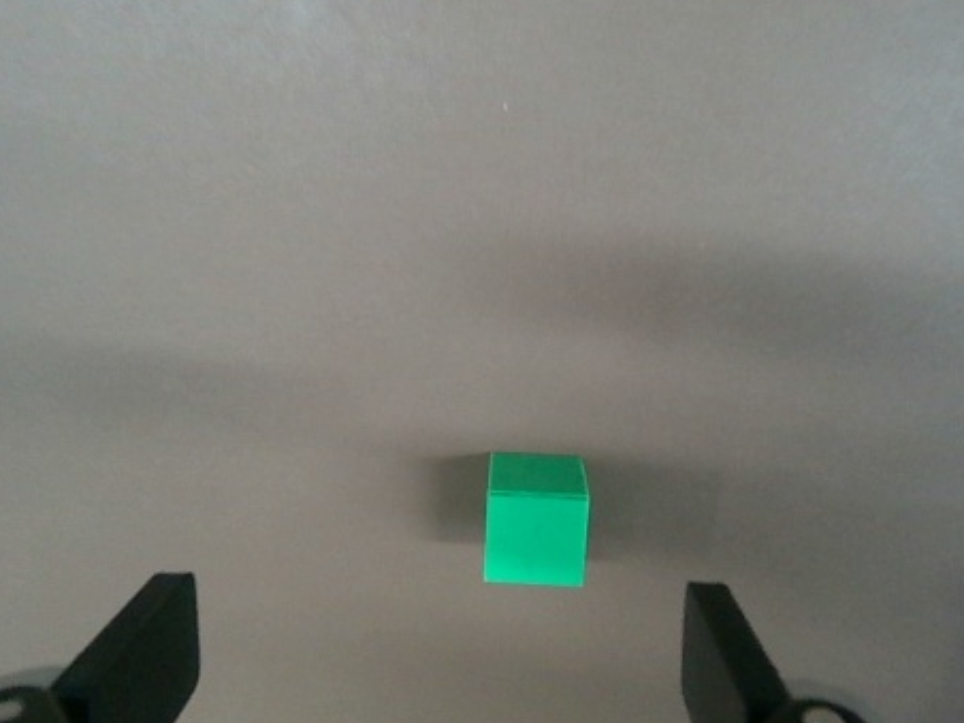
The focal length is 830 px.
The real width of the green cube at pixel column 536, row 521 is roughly 0.03 metres.
